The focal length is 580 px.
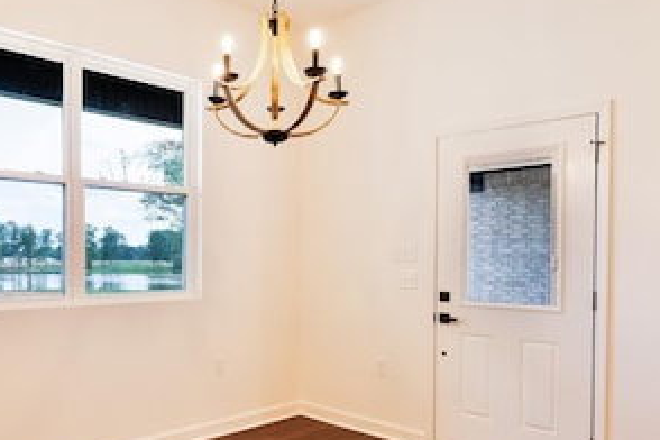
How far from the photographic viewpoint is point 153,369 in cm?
370

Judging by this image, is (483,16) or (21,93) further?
(483,16)

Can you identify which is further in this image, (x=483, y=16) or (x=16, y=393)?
(x=483, y=16)

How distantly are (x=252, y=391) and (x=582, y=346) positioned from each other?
225 centimetres

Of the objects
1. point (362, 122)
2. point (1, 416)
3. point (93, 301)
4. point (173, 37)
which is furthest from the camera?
point (362, 122)

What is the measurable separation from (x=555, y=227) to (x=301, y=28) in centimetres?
255

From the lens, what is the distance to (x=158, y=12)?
3.91 metres

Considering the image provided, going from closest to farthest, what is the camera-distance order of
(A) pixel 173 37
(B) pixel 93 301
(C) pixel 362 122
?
(B) pixel 93 301 → (A) pixel 173 37 → (C) pixel 362 122

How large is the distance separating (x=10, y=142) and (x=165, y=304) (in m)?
1.46

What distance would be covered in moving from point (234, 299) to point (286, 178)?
1.15 metres

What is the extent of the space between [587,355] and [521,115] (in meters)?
1.50

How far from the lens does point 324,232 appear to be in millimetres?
4870

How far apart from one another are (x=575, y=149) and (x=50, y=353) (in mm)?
3327

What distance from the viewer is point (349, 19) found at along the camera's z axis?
489 cm

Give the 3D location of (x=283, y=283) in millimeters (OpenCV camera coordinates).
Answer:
(-417, 542, 4811)

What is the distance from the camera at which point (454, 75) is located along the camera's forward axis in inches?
170

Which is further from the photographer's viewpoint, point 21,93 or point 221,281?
point 221,281

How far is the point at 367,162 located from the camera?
15.4 ft

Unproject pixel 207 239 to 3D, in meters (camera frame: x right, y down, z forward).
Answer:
(-0.92, 0.14, 4.17)

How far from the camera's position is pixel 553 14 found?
3.97 m

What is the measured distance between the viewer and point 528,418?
3.86 metres

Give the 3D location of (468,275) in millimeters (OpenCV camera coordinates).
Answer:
(874, 391, 4188)

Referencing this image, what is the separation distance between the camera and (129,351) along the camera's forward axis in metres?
3.55
